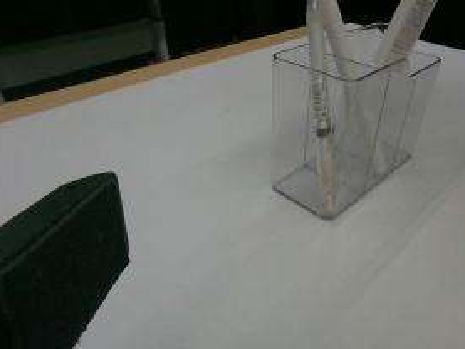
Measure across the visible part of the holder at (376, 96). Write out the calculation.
Real size ~ 13.3 cm
Edge pixels: (356, 29), (356, 200)
Apparent size = 200 - 29 = 171 px
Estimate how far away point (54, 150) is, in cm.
32.7
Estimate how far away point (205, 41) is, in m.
2.56
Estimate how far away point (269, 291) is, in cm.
21.3
